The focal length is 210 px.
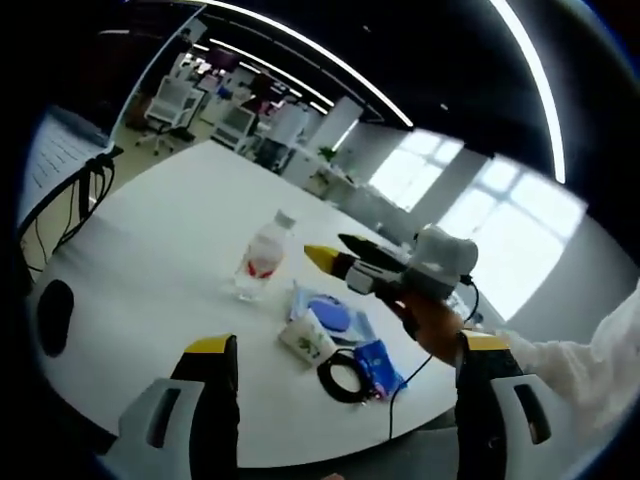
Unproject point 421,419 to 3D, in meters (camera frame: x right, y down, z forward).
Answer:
(0.179, 0.381, 0.328)

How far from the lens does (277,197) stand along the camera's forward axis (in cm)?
82.0

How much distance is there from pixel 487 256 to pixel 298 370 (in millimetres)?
2758

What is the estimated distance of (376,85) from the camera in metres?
3.463

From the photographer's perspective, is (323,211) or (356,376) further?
(323,211)

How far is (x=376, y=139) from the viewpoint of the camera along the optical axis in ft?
16.894

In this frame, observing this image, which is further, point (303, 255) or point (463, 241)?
point (303, 255)

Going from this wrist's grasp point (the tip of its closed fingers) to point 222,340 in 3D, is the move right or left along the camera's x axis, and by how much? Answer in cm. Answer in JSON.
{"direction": "left", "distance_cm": 5.7}

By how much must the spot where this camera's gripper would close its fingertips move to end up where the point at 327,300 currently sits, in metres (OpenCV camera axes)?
(-0.028, 0.075, 0.364)

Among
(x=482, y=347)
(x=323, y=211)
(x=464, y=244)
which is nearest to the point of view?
(x=482, y=347)

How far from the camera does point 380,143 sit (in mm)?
4961

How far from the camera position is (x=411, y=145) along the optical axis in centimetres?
408.3

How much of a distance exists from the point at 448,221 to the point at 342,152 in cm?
443.6

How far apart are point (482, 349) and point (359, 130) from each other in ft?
23.366

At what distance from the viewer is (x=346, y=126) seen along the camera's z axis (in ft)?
17.144

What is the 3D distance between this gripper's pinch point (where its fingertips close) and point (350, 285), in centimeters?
11.3

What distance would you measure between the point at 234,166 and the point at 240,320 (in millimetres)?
737

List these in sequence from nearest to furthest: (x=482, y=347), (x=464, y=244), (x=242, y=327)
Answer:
(x=482, y=347), (x=464, y=244), (x=242, y=327)

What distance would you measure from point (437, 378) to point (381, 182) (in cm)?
432.9

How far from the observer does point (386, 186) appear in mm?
4227

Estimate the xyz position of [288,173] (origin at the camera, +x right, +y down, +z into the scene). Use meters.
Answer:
(-0.798, -1.132, 3.053)

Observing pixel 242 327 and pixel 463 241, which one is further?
pixel 242 327

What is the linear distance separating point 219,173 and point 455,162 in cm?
364.1

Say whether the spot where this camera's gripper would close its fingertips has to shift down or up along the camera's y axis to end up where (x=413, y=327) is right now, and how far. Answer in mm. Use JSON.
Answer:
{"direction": "down", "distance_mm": 45}

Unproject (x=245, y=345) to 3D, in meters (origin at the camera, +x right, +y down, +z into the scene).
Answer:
(-0.143, 0.147, 0.271)

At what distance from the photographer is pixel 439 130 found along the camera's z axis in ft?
11.713

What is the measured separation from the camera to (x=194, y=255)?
0.328 metres
